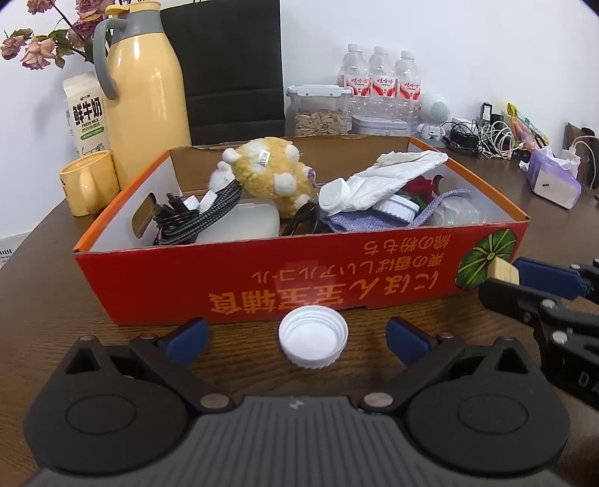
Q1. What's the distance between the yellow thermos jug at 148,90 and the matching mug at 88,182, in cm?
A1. 15.3cm.

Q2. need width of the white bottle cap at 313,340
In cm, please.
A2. 4.1cm.

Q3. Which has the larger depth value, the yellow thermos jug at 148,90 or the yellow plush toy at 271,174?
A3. The yellow thermos jug.

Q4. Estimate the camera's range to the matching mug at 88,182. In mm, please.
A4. 291mm.

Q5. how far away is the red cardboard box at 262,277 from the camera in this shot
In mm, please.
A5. 158mm.

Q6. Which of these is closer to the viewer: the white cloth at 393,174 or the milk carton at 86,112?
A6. The white cloth.

